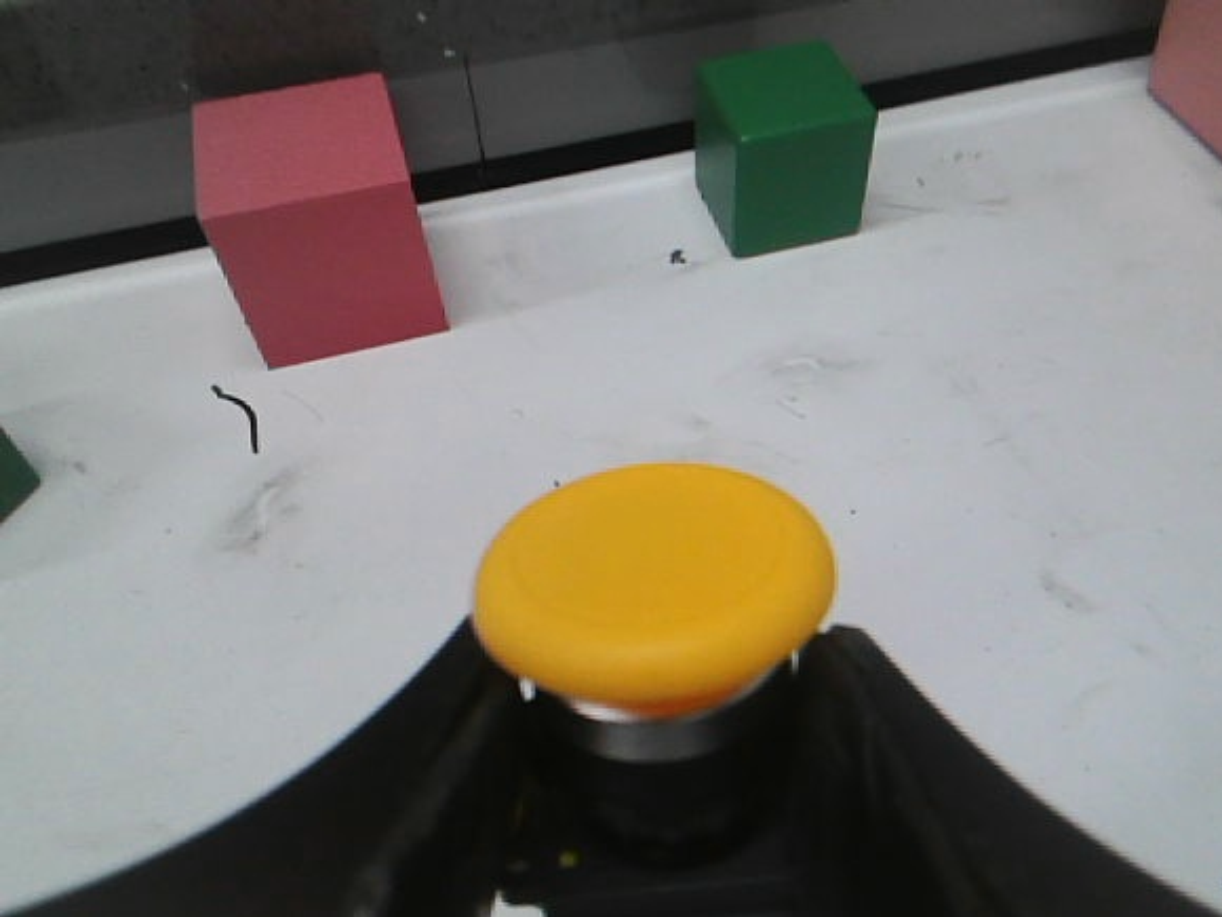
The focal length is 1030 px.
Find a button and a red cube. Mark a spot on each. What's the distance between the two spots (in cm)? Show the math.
Button: pixel (647, 589), depth ≈ 10.1 cm
Red cube: pixel (306, 209), depth ≈ 29.7 cm
Gap across the image ≈ 13.3 cm
Depth gap = 29.7 − 10.1 = 19.6 cm
Straight-line distance = √(gap across the image² + depth gap²) = √(13.3² + 19.6²) = 23.7 cm
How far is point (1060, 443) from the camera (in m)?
0.313
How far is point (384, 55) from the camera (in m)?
0.345
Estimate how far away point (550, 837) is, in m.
0.108
